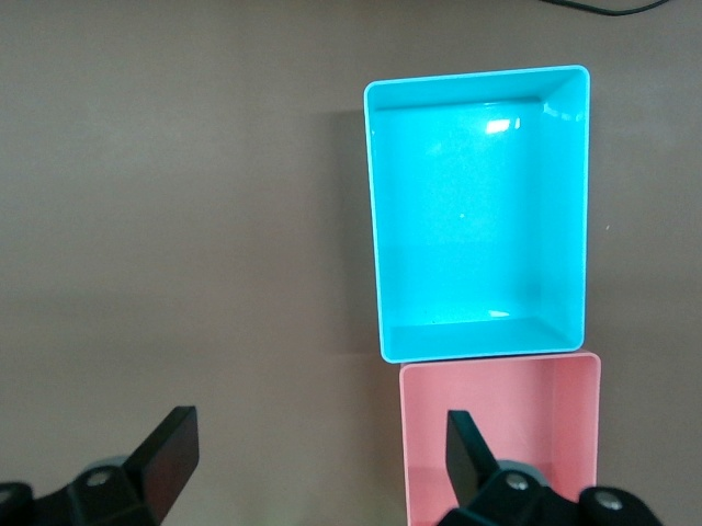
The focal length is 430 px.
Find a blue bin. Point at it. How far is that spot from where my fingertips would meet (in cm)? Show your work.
Where the fingertips would meet: pixel (325, 419), depth ≈ 16.4 cm
Blue bin: pixel (478, 153), depth ≈ 56.3 cm
Ahead = object depth - fingertip depth = 56.3 - 16.4 = 39.9 cm
Right of the fingertips ≈ 17.7 cm
Down from the fingertips ≈ -20.7 cm
Straight-line distance = √(ahead² + right² + down²) = √(39.9² + 17.7² + (-20.7)²) = 48.3 cm
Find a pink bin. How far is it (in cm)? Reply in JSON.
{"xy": [532, 406], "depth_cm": 60.9}
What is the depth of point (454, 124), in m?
0.558
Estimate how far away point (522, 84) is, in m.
0.492
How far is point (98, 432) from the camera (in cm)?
63.5
